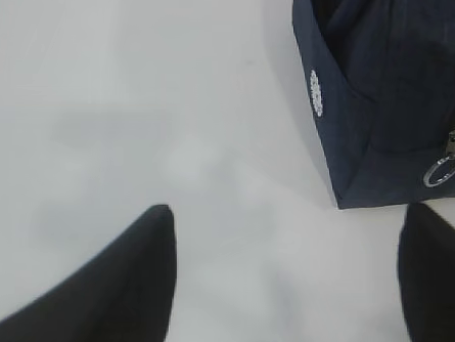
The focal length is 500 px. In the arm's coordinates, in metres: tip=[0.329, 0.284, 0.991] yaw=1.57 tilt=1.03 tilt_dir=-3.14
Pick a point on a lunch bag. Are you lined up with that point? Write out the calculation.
Lunch bag: at (430, 31)
Where the gripper would land if lowered vertically: below the picture
Gap right in the picture ≈ 0.072 m
Gap up in the picture ≈ 0.132 m
Picture right, in the arm's axes = (cos(yaw), sin(yaw)) = (cos(1.57), sin(1.57)) = (0.001, 1.000)
Picture up, in the arm's axes = (-sin(yaw), cos(yaw)) = (-1.000, 0.001)
Move = gap right · picture right + gap up · picture up = 0.072 · (0.001, 1.000) + 0.132 · (-1.000, 0.001) = (-0.132, 0.072) m
Goal = tip + move = (0.329, 0.284) + (-0.132, 0.072) = (0.197, 0.356) m
Length of the move = √((-0.132)² + 0.072²) = 0.150 m
Lined up (within 0.02 m)? 0.150 ≥ 0.02, so no
